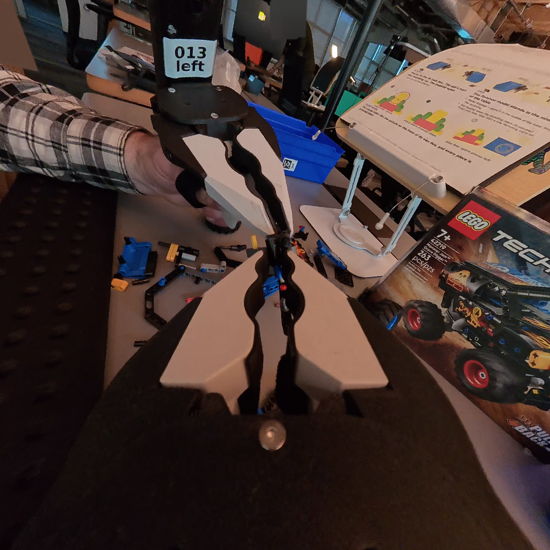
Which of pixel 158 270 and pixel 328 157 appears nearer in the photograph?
pixel 158 270

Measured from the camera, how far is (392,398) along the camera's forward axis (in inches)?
2.37

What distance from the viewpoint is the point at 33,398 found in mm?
142

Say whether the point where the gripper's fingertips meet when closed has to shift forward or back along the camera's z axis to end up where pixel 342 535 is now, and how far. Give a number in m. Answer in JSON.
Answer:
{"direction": "back", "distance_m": 0.115}

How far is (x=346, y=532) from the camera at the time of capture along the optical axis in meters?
0.038

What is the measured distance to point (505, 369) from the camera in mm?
255

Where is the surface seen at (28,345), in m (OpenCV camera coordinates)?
(-0.171, 0.049, 0.160)

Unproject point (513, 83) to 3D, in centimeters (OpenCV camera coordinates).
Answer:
(35.0, -28.0, 33.8)

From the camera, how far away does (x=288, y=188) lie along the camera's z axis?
0.581 meters

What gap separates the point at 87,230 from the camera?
245 millimetres

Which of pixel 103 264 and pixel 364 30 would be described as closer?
pixel 103 264

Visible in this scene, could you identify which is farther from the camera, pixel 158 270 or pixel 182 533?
pixel 158 270

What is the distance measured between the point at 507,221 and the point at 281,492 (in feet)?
0.963

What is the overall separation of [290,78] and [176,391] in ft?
9.958

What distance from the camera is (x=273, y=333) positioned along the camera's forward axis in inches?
10.36

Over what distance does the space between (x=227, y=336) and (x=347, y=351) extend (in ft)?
0.128

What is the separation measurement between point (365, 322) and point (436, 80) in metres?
0.528

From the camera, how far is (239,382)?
0.070m

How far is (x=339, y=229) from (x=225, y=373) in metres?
0.464

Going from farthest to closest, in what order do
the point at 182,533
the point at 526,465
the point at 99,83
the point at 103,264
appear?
1. the point at 99,83
2. the point at 526,465
3. the point at 103,264
4. the point at 182,533

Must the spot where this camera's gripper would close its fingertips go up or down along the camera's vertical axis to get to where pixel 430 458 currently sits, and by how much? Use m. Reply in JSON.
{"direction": "down", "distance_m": 0.052}

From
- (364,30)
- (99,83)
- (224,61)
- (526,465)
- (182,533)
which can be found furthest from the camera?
(364,30)

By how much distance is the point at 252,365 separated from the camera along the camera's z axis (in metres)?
0.071

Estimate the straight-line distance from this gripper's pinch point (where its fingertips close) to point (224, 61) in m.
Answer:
1.008

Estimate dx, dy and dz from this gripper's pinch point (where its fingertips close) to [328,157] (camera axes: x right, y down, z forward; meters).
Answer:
(0.143, -0.299, 0.466)

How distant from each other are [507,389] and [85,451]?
0.379 m

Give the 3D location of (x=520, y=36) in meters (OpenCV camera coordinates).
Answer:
(5.032, -4.892, 4.727)
